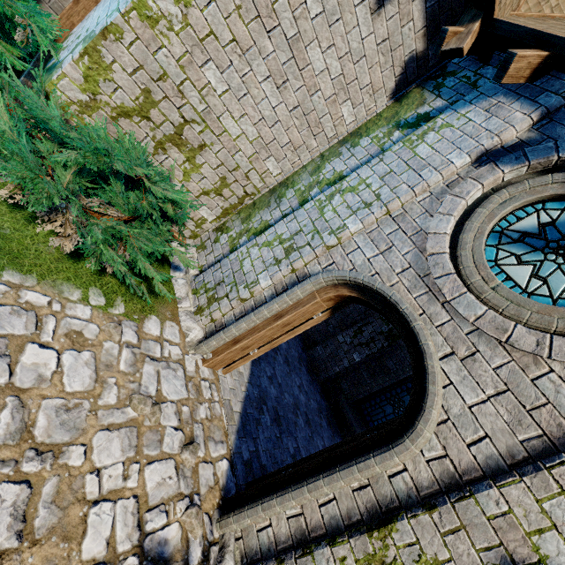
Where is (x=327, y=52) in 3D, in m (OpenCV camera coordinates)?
(0.64, -3.25, 3.99)

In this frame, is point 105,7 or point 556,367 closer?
point 556,367

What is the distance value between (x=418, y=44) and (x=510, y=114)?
1891mm

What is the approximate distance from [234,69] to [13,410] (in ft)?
14.6

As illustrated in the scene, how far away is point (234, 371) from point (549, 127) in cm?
543

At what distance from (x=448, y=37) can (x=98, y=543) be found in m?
6.82

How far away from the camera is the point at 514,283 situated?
3016 mm

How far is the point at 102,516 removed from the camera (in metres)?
2.34

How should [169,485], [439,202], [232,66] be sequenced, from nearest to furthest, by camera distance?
[169,485] → [439,202] → [232,66]

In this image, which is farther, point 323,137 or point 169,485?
point 323,137

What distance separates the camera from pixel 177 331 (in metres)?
4.21

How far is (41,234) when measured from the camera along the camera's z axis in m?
3.29

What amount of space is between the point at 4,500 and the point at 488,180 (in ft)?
17.5

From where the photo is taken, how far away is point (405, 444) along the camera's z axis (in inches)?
100

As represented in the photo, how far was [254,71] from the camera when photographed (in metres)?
3.88

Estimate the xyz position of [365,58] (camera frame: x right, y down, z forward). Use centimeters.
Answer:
(124, -333, 420)

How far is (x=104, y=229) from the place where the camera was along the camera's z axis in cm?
283

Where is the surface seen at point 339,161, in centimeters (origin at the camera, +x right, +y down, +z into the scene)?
(97, -207, 481)

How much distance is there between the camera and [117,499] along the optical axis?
8.13ft

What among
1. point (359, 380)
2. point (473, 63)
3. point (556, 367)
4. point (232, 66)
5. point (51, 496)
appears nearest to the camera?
point (51, 496)

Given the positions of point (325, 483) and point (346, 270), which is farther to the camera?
point (346, 270)

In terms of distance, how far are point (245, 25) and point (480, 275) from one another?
161 inches

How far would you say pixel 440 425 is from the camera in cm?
260
